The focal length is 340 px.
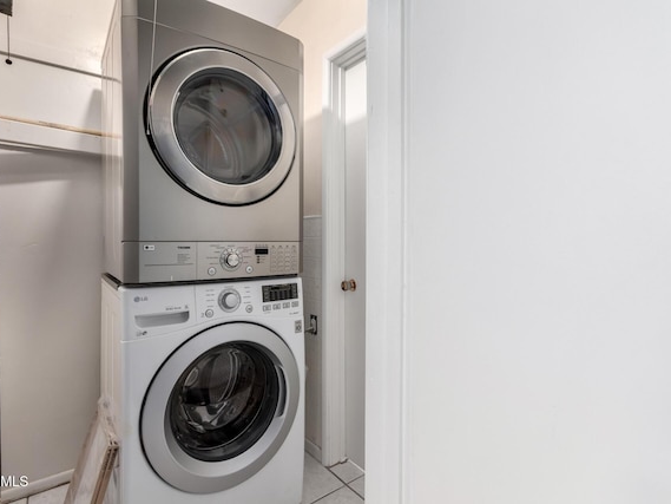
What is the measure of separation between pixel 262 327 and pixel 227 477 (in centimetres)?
53

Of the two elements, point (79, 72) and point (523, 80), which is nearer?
point (523, 80)

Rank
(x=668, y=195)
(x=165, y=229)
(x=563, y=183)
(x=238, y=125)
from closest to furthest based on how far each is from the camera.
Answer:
(x=668, y=195), (x=563, y=183), (x=165, y=229), (x=238, y=125)

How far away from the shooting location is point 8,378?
140cm

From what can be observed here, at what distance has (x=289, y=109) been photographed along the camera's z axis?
137 cm

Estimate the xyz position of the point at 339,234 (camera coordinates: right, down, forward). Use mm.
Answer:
(14, -88, 1722)

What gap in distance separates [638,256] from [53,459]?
7.06 ft

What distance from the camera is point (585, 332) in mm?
341

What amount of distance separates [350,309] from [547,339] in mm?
1401

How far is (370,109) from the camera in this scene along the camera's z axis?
2.01ft

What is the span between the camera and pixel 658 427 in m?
0.29

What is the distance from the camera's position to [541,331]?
37 centimetres

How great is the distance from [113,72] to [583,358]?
153 centimetres

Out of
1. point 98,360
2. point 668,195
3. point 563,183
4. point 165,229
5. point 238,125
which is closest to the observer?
point 668,195

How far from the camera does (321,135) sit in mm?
1736

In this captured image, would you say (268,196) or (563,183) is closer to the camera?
(563,183)

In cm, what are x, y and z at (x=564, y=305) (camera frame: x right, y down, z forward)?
(23, 5, 36)

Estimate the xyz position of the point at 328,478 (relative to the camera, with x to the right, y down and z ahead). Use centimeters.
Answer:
(-4, 107, 164)

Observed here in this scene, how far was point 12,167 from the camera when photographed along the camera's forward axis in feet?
4.56

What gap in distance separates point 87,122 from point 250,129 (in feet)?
2.75

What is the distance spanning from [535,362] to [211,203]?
1.08m

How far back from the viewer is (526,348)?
0.39 m
